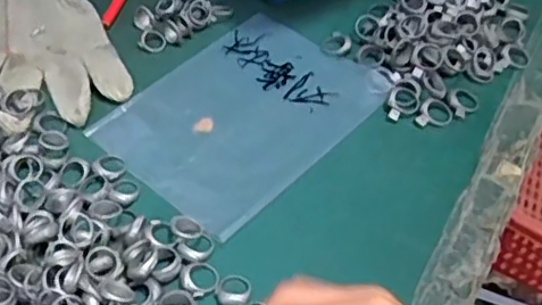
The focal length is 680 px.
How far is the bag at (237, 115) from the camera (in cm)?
53.6
